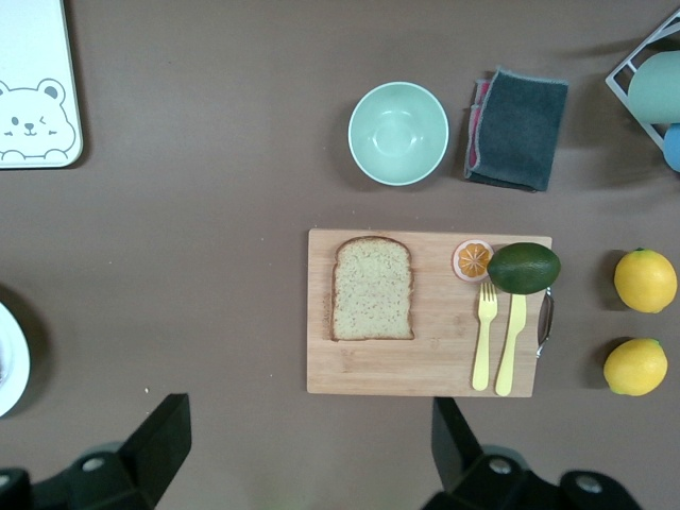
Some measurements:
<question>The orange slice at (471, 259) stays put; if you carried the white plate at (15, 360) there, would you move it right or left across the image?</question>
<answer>right</answer>
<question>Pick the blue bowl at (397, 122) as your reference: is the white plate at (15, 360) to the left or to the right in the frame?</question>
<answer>left</answer>
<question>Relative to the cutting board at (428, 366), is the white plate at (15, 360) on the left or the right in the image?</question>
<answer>left</answer>
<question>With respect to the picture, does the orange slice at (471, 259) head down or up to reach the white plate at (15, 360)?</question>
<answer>down</answer>
